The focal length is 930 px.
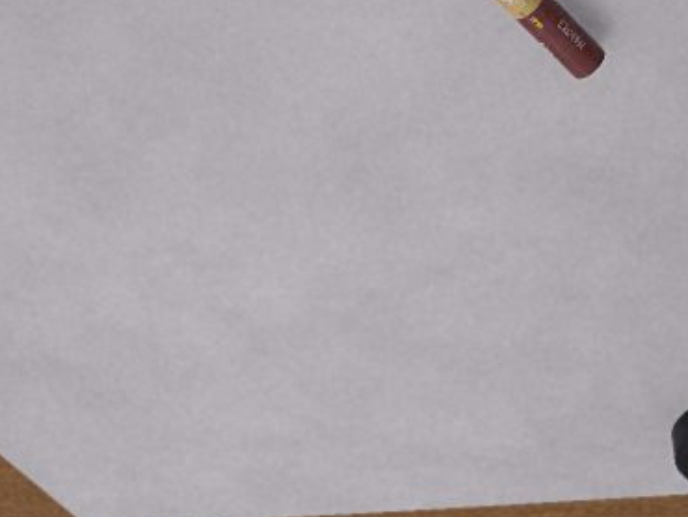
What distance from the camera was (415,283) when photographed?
469mm

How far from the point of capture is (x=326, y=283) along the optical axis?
0.477 meters

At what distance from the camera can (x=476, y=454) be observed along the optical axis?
59.3 centimetres

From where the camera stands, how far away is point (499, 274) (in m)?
0.457

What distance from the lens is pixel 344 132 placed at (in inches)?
15.66

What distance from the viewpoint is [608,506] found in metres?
2.141

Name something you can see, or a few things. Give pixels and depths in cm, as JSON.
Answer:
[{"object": "battery", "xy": [545, 21], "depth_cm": 33.0}]

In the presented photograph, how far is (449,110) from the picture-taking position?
15.06 inches

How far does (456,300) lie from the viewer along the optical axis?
1.562 ft

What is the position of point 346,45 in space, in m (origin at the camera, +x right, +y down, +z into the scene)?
(0.001, -0.083, 0.363)
